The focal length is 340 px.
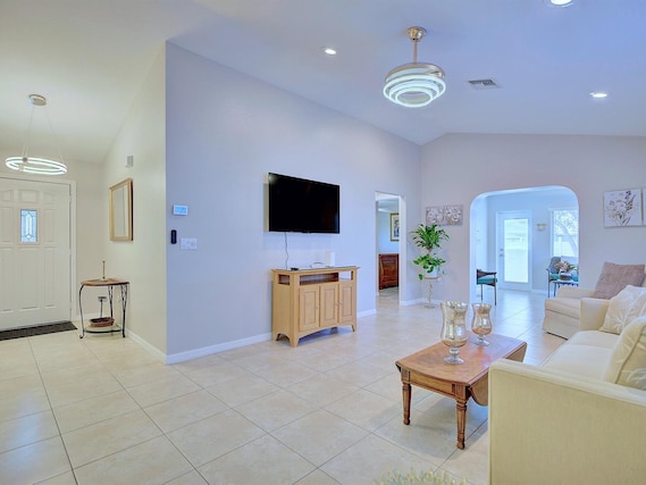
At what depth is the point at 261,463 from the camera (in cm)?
188

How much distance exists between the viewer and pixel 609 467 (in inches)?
43.6

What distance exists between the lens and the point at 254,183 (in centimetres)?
411

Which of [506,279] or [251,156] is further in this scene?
[506,279]

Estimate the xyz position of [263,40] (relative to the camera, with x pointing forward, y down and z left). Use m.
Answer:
(3.40, -2.01, 0.58)

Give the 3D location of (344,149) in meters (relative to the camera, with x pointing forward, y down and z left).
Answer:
(5.22, -1.43, -0.34)

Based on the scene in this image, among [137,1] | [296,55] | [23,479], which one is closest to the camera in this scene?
[23,479]

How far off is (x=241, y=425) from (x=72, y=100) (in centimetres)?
417

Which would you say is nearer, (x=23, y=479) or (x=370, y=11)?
(x=23, y=479)

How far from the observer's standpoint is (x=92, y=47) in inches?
129

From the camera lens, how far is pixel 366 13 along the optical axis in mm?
2858

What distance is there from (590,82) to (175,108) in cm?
413

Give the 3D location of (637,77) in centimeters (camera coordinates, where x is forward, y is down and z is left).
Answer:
(296, -147, -282)

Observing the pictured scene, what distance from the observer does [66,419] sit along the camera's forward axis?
239 centimetres

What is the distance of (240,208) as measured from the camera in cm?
397

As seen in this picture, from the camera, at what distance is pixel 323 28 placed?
3173mm

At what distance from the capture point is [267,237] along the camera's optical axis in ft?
13.9

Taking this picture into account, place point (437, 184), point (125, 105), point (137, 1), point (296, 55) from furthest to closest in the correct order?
point (437, 184)
point (125, 105)
point (296, 55)
point (137, 1)

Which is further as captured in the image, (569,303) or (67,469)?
(569,303)

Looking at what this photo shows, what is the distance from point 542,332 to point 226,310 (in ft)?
13.4

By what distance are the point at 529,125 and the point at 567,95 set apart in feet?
4.31

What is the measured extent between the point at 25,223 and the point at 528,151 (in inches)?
304

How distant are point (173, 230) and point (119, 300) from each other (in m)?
2.19
